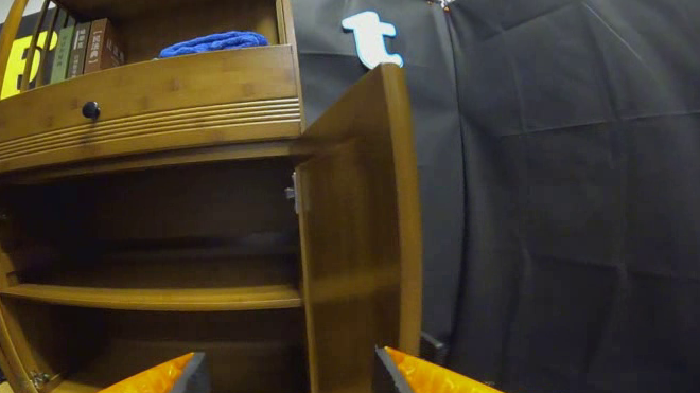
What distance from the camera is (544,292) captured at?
2.666 ft

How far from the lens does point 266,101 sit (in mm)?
397

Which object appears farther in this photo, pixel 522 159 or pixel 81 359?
pixel 522 159

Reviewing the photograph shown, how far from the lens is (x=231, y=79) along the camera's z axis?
0.388 meters

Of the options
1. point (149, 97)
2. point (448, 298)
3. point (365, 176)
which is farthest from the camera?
point (448, 298)

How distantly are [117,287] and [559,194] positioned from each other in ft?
3.375

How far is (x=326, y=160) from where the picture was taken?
0.861ft

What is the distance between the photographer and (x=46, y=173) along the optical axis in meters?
0.328

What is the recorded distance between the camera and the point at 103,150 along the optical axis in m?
0.343

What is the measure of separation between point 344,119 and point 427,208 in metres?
0.906

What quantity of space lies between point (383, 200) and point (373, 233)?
0.082 feet

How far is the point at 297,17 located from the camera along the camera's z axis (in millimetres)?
999

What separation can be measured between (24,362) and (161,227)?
1.575 ft

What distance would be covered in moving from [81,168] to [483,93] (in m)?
1.148

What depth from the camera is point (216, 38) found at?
45.9cm

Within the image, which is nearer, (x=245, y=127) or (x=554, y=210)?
(x=245, y=127)

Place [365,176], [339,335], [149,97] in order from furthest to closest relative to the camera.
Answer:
[149,97], [339,335], [365,176]

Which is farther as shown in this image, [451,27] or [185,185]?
[451,27]

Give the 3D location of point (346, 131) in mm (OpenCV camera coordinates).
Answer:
(-1, -45, 204)

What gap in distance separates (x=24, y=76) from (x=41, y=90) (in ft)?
0.812

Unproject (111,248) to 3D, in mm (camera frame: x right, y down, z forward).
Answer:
(-561, 142, 657)

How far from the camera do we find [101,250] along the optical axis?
0.647m

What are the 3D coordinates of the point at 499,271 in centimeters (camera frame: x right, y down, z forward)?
(48.0, 26.0, 98.3)
